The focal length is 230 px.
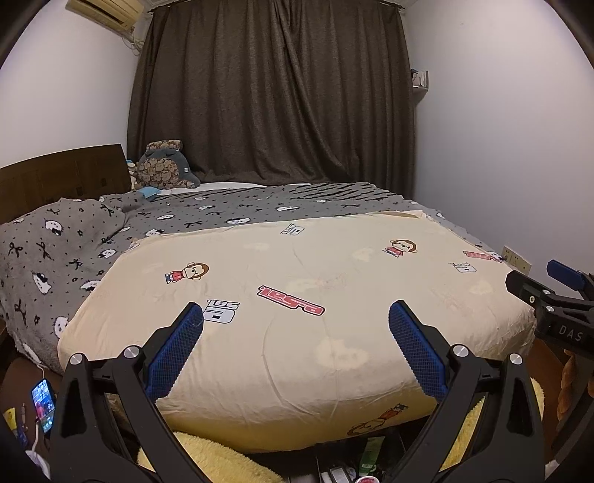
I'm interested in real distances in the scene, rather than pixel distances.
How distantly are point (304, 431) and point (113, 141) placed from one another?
2.108 metres

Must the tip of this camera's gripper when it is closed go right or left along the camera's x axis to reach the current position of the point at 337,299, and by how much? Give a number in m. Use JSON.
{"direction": "right", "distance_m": 0.078}

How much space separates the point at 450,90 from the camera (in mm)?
1232

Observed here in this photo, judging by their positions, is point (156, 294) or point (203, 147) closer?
point (156, 294)

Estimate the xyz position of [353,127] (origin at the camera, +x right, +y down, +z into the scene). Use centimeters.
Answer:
(47.3, -95.3, 174.7)

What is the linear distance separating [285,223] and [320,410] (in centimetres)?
62.9

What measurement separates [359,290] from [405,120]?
1.912 m

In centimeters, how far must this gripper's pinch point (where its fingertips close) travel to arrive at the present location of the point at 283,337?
24.5

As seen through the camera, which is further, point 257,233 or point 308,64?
point 308,64

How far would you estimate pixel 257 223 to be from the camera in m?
0.810

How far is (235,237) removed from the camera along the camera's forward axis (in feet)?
2.371

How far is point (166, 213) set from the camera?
3.339 feet

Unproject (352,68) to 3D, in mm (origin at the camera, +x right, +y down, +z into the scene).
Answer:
(465, -1458, 1513)

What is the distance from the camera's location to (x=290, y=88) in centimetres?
149.5

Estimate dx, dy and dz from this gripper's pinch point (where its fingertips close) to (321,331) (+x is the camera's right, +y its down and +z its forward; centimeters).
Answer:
(4.0, 11.7, 22.3)

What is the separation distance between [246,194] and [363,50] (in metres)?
1.628

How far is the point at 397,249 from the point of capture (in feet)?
2.030

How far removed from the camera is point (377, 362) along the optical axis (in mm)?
294

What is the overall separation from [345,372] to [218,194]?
1.327 m

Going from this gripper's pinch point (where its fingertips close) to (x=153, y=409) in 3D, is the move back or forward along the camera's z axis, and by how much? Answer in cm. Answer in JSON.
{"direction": "back", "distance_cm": 9.0}

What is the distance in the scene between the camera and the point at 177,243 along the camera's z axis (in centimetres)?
69.1

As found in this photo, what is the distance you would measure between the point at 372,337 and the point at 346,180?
5.217 feet

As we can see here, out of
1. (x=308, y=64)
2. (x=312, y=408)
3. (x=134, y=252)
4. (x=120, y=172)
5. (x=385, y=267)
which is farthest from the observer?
(x=308, y=64)

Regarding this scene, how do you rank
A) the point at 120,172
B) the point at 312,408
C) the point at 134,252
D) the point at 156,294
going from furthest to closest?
1. the point at 120,172
2. the point at 134,252
3. the point at 156,294
4. the point at 312,408

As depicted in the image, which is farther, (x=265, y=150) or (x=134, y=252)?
(x=265, y=150)

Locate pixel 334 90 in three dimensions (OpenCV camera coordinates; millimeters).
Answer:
(302, -1219, 1583)

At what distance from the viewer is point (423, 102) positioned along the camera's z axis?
160.5 cm
